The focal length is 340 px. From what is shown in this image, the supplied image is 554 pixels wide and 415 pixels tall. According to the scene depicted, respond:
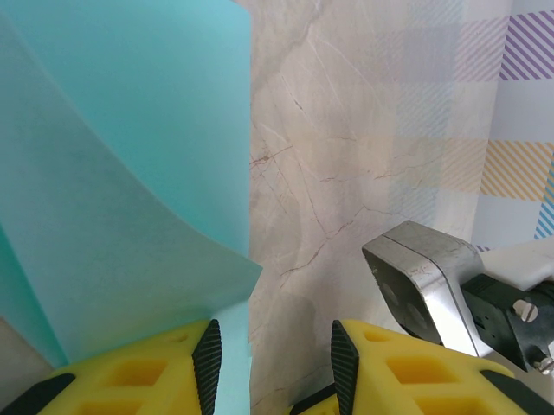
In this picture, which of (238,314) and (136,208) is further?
(238,314)

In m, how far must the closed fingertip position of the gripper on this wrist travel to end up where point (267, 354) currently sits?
0.039

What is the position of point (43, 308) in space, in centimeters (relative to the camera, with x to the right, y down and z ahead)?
(-4.3, 1.9, 6.3)

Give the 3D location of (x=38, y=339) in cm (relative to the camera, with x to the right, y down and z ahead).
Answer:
(-4.4, 2.5, 6.3)

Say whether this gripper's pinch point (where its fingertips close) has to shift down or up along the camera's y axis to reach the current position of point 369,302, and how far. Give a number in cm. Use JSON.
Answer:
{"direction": "down", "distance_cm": 2.1}

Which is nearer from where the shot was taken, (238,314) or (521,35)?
(238,314)

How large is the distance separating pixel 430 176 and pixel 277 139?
0.646 feet

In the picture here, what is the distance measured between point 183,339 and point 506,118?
1.969ft

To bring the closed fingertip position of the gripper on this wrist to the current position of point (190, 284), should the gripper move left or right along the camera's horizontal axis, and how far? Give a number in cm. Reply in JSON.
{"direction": "left", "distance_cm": 2.3}

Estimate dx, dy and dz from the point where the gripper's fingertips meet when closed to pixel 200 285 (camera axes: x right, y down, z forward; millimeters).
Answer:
(-21, -14, 1)

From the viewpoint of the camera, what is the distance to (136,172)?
7.3 centimetres

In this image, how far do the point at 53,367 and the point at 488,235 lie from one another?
63.6 centimetres

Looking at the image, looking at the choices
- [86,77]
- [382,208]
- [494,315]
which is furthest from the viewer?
[382,208]

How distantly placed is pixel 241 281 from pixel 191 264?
0.075ft

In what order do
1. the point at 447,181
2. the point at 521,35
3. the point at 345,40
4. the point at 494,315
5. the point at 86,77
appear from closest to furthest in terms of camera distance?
the point at 86,77
the point at 494,315
the point at 345,40
the point at 447,181
the point at 521,35

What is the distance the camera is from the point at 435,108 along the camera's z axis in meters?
0.243

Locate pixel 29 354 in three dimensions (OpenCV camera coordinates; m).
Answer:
(-0.045, 0.027, 0.063)

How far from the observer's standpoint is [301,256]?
0.134 metres

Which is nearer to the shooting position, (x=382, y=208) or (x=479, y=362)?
(x=479, y=362)

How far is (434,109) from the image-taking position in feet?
0.785

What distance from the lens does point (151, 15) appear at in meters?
0.069

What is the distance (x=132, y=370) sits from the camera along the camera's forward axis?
0.228 feet

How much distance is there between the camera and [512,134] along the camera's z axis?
0.512 metres

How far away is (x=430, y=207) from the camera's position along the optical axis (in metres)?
0.281

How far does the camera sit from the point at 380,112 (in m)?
0.167

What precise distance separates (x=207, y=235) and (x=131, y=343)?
0.032 metres

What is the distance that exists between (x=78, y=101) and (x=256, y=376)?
10.6 centimetres
